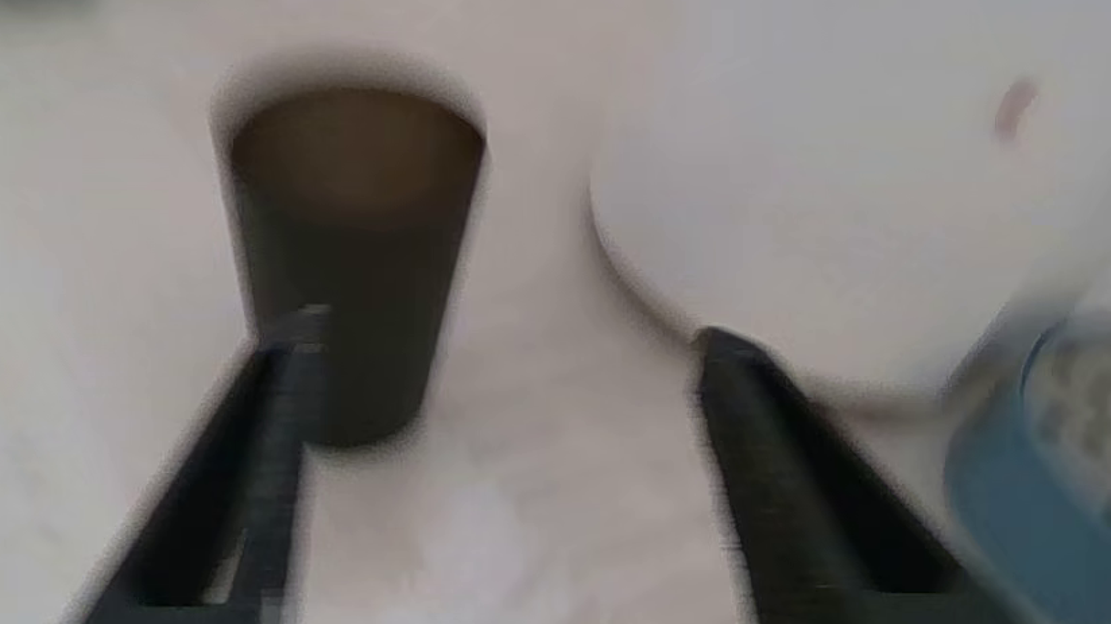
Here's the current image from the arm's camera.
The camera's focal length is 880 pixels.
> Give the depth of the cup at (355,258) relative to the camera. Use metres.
0.250 metres.
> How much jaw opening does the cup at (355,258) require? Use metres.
Maybe 0.067 metres.
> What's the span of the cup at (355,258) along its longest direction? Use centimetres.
12.5 centimetres or so.
